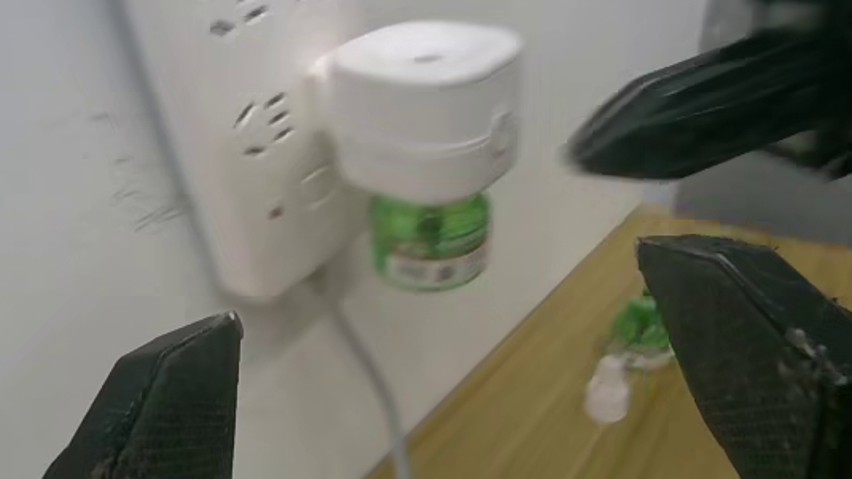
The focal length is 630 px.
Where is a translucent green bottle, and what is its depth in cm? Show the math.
Position in the image: (429, 247)
Edge pixels: (373, 244), (488, 242)
Span in the image = sqrt((488 - 373)^2 + (244 - 242)^2) = 115 px
Actual span: about 4.0 cm
Distance = focal length * actual span / span in the image = 630 * 4.0 / 115 = 21.9 cm
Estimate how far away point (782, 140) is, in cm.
18.6
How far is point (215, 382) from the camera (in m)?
0.093
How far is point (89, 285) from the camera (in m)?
0.209
